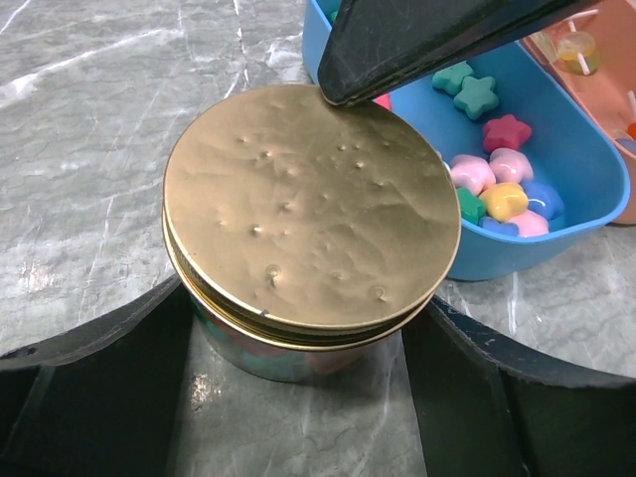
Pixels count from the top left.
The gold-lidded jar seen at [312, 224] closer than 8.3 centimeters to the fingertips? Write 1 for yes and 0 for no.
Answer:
1
